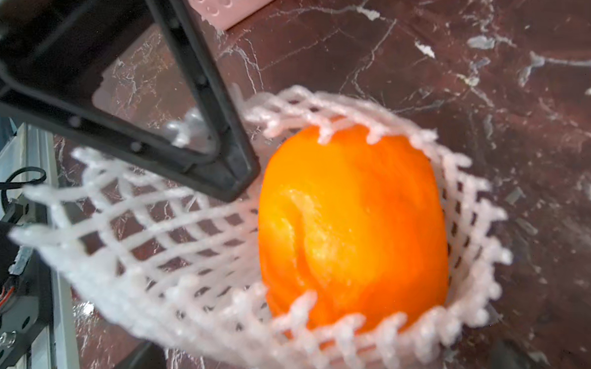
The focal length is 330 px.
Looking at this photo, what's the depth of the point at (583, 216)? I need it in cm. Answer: 11 cm
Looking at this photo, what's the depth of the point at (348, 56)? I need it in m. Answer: 0.20 m
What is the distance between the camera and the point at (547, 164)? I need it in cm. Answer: 12 cm
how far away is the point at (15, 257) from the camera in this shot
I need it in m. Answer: 0.34 m
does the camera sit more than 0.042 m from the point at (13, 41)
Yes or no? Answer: yes
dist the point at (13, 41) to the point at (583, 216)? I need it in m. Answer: 0.18 m
